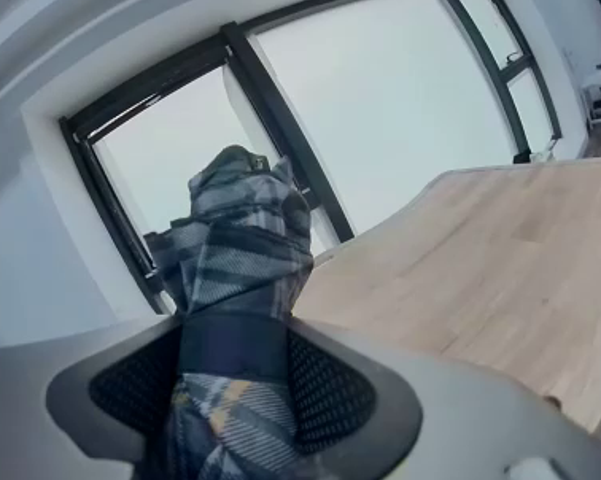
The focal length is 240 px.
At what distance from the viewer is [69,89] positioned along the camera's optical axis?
528 mm

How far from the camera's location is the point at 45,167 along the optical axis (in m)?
0.502

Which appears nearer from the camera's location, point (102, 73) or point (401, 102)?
point (102, 73)

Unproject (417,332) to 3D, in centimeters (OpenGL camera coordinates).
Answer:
(20.2, -15.9, -40.9)

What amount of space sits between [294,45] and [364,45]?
15.83 inches

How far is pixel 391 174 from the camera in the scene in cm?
122.0

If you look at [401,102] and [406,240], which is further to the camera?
[401,102]

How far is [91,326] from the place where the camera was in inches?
24.83

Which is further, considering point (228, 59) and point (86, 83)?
point (228, 59)

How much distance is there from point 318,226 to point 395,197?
1.439 ft

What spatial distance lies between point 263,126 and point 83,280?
3.182ft

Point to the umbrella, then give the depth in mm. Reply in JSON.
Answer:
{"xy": [234, 242], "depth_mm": 86}

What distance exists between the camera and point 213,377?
0.078 meters

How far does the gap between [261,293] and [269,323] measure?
0.012m

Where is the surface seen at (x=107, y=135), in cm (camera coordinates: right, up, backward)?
(-86.2, 46.0, -78.4)

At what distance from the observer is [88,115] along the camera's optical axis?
703mm

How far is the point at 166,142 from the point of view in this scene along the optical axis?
2.951ft

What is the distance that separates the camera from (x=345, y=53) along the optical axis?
1046mm
